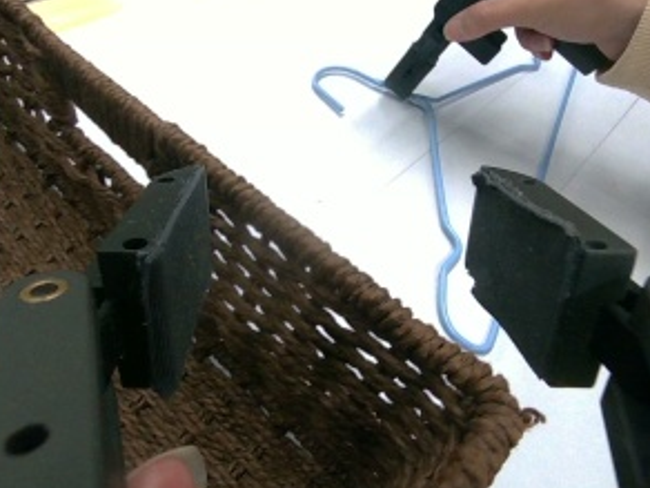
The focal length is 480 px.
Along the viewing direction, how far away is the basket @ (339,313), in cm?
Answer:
14.9
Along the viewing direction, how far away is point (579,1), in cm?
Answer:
27.7
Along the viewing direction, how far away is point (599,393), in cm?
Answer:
26.2
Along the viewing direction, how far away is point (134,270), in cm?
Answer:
7.6
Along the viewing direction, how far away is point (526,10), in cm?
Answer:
29.2
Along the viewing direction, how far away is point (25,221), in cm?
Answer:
27.0
